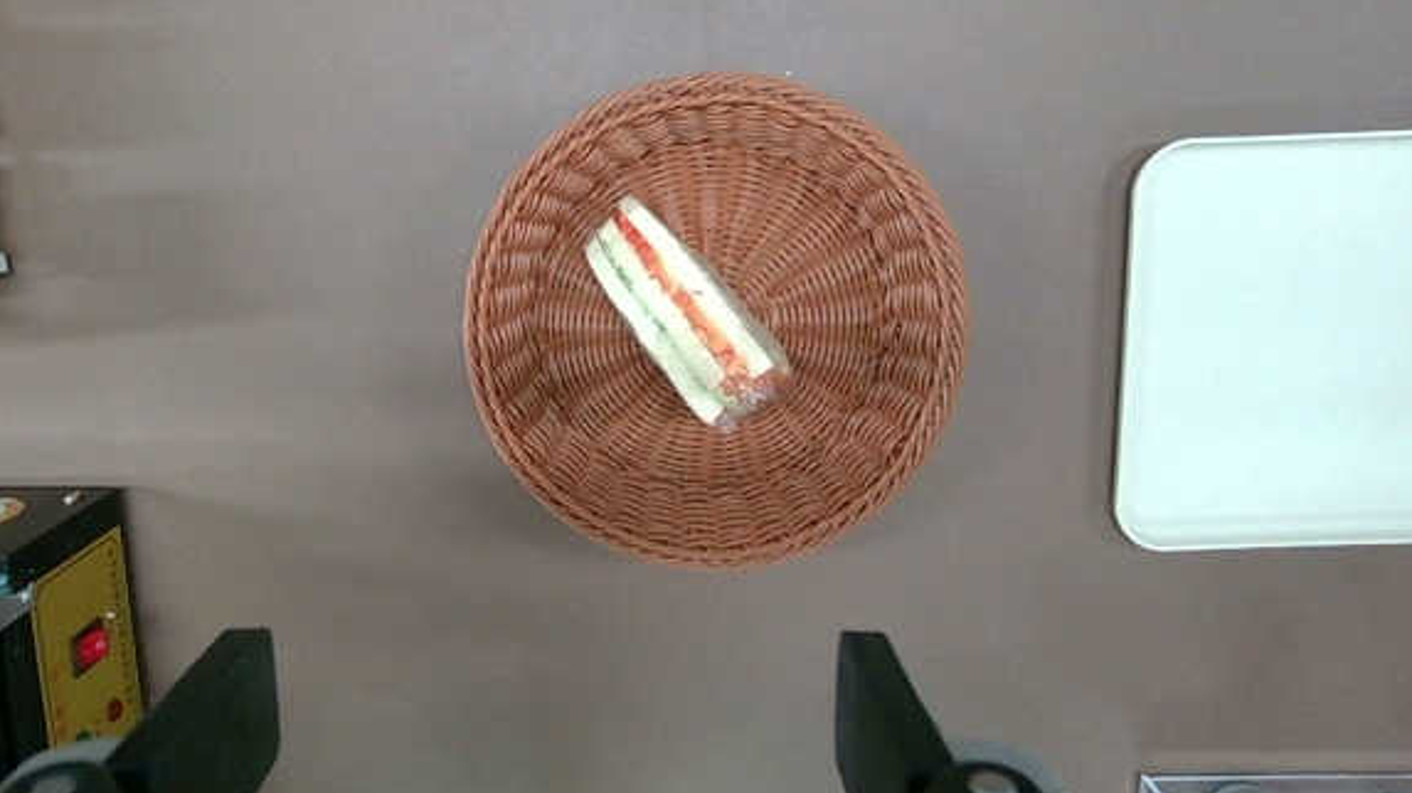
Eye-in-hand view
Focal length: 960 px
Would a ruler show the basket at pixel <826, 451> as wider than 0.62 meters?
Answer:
Nope
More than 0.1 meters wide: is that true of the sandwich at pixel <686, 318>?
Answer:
Nope
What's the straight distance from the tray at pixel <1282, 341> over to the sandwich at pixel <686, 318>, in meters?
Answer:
0.395 meters
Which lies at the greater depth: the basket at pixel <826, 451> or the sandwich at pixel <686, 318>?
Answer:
The basket
